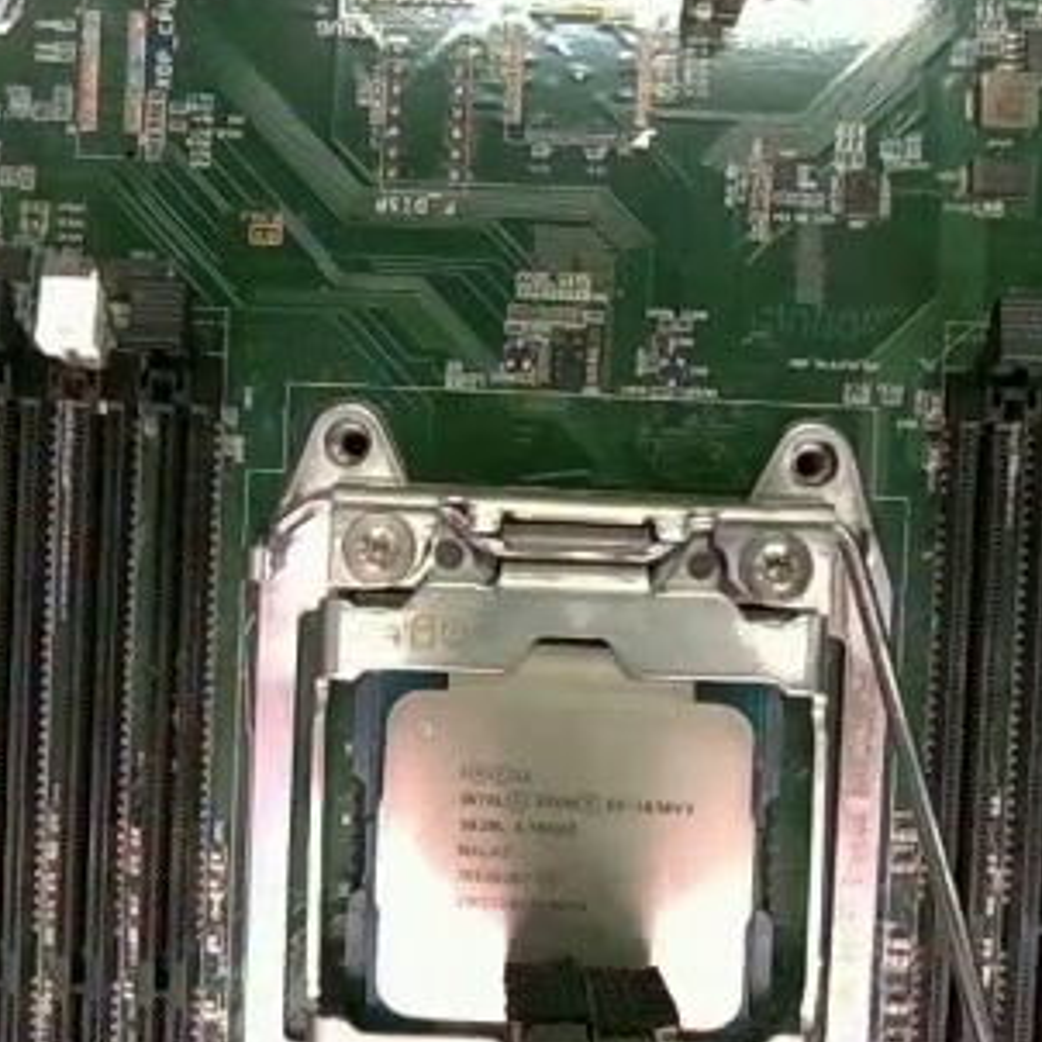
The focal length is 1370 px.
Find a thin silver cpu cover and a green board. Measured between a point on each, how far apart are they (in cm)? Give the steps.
Thin silver cpu cover: at (567, 816), depth ≈ 15.8 cm
Green board: at (439, 160), depth ≈ 16.5 cm
Gap across the image ≈ 7.9 cm
Depth gap = 16.5 - 15.8 = 0.7 cm
Distance = sqrt(gap across the image^2 + depth gap^2) = sqrt(7.9^2 + 0.7^2) = 7.9 cm
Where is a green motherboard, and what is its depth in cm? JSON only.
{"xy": [508, 184], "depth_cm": 16.5}
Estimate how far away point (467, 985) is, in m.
0.159
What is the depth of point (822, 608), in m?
0.159
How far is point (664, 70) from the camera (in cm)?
16.4
